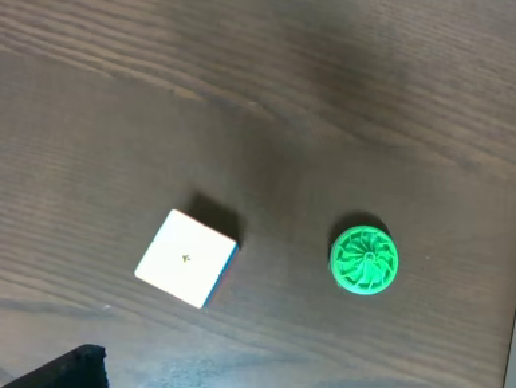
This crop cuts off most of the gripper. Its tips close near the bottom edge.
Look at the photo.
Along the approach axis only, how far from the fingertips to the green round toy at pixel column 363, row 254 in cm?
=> about 21.0 cm
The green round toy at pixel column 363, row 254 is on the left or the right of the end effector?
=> right
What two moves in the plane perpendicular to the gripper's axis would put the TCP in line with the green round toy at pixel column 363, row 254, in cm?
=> 4.2 cm to the right; 9.8 cm down
